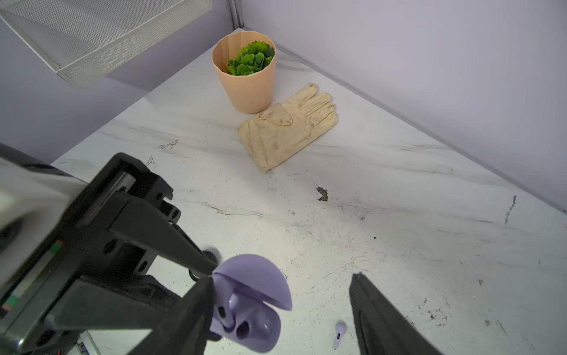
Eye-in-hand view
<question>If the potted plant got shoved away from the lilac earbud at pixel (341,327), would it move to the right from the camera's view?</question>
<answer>no</answer>
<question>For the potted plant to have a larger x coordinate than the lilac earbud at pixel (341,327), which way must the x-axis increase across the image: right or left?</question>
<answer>left</answer>
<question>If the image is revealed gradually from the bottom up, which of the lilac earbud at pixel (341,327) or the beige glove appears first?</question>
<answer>the lilac earbud</answer>
